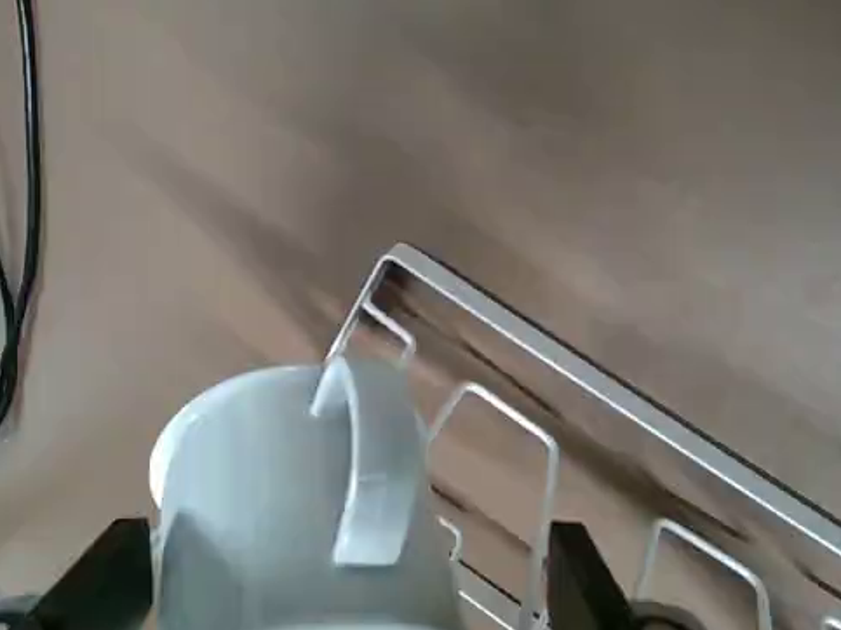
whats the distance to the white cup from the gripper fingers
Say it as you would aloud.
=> three centimetres
